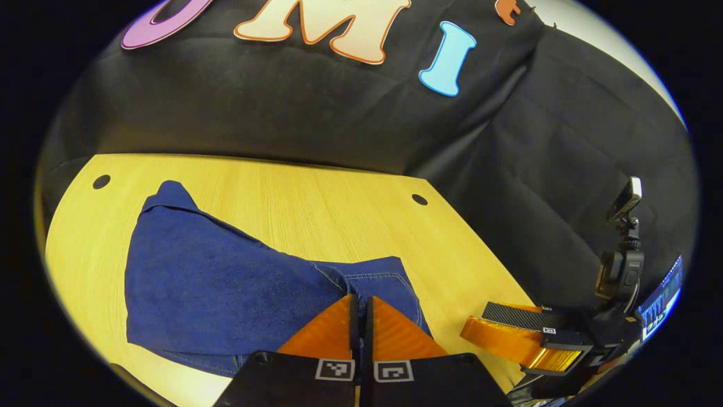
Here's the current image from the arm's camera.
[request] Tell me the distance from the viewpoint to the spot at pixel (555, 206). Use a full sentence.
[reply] Judging by eye, the spot at pixel (555, 206) is 60.5 centimetres from the camera.
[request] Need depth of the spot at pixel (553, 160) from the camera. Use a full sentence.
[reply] The spot at pixel (553, 160) lies at roughly 60.0 centimetres from the camera.
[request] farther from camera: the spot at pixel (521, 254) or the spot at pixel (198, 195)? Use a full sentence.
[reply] Seen from the camera, of the spot at pixel (521, 254) and the spot at pixel (198, 195) the further one is the spot at pixel (521, 254).
